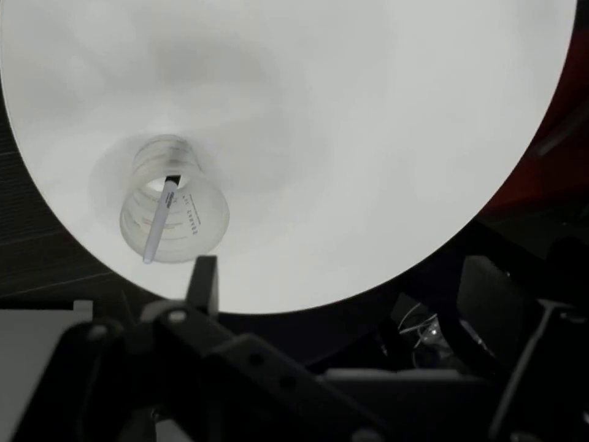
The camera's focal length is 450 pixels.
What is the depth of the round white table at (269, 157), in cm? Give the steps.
True size: about 58.5 cm
Edge pixels: (22, 157), (520, 157)
Apparent size = 520 - 22 = 498 px
Distance from the camera = focal length * true size / apparent size = 450 * 58.5 / 498 = 52.9 cm
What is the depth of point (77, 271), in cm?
136.5
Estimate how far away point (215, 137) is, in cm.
46.7
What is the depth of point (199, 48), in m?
0.414
